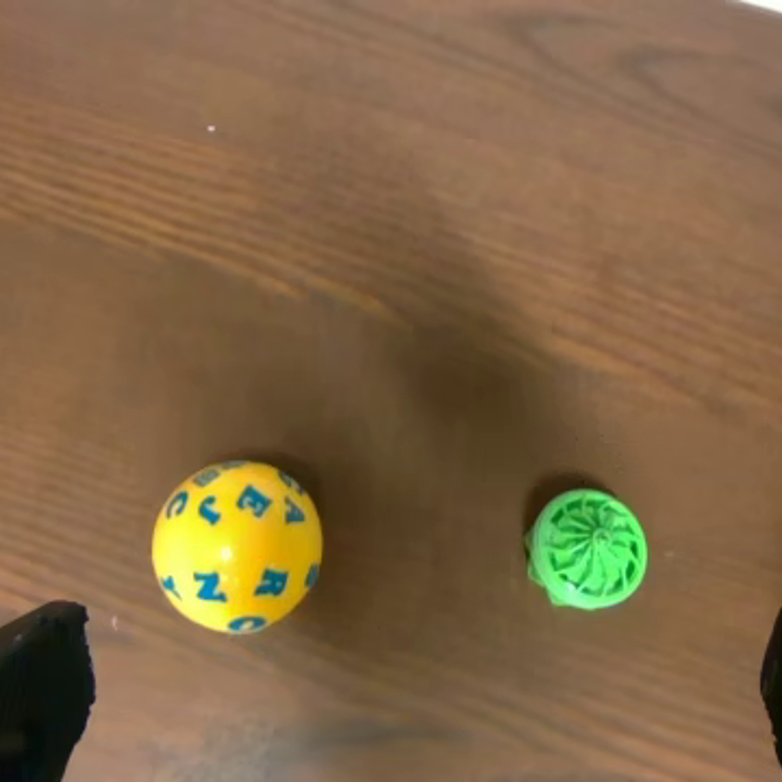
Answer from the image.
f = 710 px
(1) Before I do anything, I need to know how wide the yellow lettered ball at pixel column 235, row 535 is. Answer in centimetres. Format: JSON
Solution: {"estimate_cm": 6.2}
